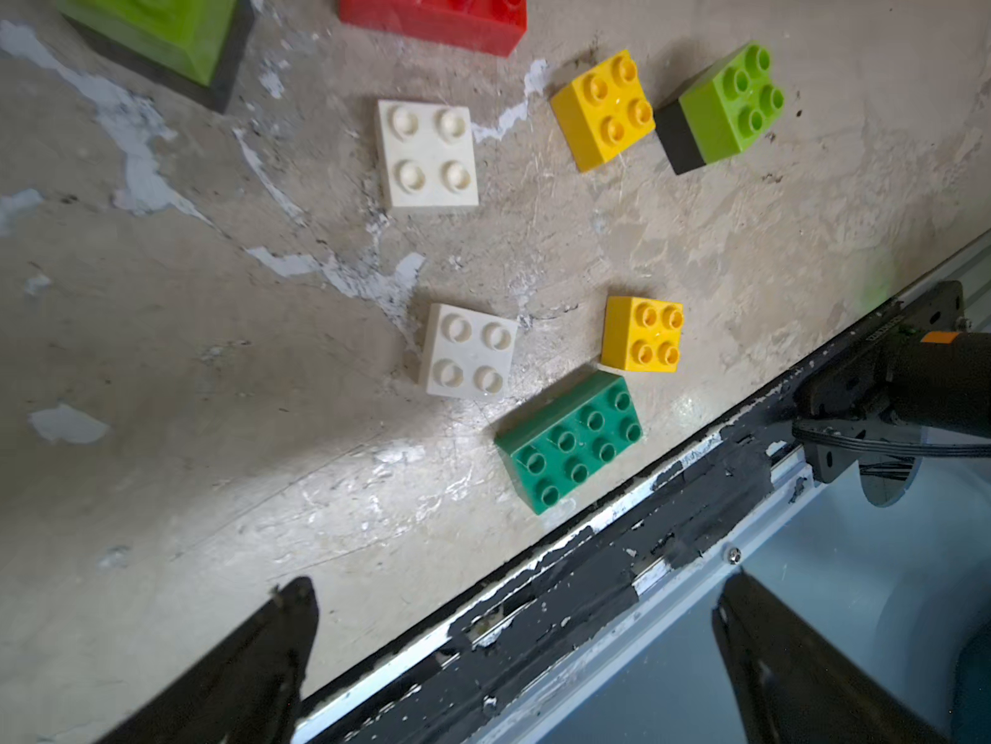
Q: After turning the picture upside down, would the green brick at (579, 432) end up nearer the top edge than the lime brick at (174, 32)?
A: Yes.
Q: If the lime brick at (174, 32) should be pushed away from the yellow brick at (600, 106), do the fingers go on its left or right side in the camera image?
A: Right.
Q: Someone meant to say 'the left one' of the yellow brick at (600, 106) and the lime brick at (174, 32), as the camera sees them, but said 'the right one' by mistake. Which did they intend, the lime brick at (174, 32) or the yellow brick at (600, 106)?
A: The lime brick.
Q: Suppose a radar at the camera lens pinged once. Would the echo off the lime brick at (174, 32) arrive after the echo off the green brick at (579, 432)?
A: No.
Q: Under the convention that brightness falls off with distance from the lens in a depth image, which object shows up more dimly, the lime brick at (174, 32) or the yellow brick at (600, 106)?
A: The yellow brick.
